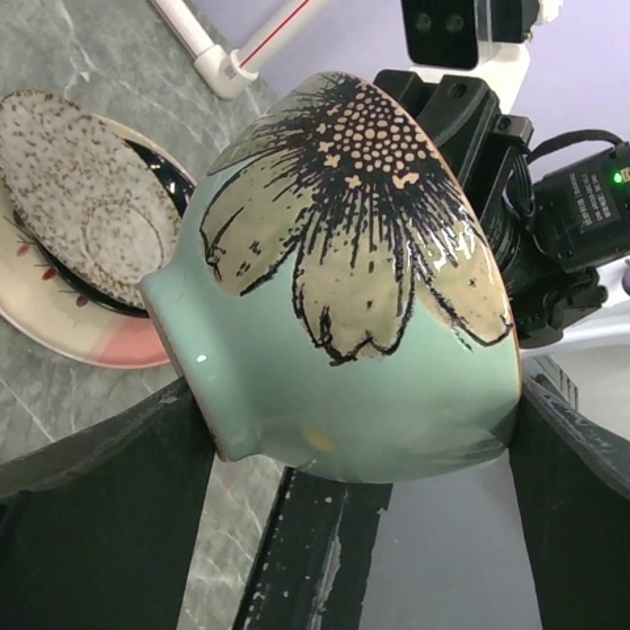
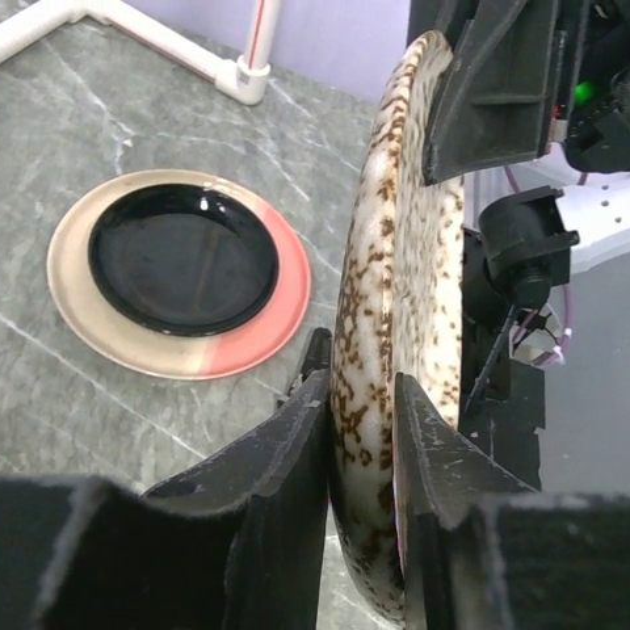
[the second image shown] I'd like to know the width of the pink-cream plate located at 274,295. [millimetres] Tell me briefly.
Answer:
About 209 millimeters.
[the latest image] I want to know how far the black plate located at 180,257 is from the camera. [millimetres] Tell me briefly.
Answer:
478 millimeters.
